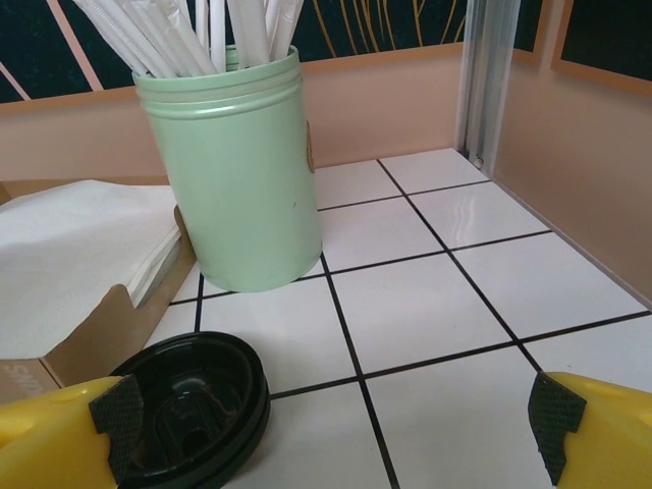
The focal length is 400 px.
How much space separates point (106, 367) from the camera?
0.228 metres

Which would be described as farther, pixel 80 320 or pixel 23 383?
pixel 80 320

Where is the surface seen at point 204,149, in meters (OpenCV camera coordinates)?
(-0.073, -0.060, 0.243)

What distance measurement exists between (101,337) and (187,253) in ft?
0.375

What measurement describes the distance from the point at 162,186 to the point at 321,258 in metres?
0.152

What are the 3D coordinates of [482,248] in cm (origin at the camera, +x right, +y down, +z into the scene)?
(12.7, -0.1, 32.6)

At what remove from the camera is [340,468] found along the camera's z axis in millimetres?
194

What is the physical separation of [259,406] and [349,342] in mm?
84

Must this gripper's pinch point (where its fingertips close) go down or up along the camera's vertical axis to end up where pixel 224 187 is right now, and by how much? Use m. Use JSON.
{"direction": "up", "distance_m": 0.074}

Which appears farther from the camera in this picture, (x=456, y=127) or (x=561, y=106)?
(x=456, y=127)

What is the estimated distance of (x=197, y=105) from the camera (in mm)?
225

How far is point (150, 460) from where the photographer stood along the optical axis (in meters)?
0.185

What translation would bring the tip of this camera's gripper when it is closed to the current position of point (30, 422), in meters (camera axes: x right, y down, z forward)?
(-0.054, -0.004, -0.023)

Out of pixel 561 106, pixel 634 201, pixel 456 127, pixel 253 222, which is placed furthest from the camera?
pixel 456 127

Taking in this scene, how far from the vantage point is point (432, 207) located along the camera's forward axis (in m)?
0.386

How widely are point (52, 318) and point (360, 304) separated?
0.638ft

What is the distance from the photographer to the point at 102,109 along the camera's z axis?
1.431 feet

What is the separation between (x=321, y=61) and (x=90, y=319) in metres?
0.365

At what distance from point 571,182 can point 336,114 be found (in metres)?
0.265

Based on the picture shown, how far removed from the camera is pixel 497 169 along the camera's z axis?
0.493m

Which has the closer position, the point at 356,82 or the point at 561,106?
the point at 561,106

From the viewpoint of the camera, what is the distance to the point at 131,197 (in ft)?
1.137

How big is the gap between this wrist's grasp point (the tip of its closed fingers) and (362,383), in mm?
147

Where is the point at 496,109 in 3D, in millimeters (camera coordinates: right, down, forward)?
(199, -162, 465)

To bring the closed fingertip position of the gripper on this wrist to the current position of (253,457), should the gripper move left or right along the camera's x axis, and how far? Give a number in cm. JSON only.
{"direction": "left", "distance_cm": 3.9}

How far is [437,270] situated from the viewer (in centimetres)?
30.9

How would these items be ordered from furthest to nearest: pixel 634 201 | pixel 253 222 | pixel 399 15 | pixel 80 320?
pixel 399 15, pixel 634 201, pixel 253 222, pixel 80 320
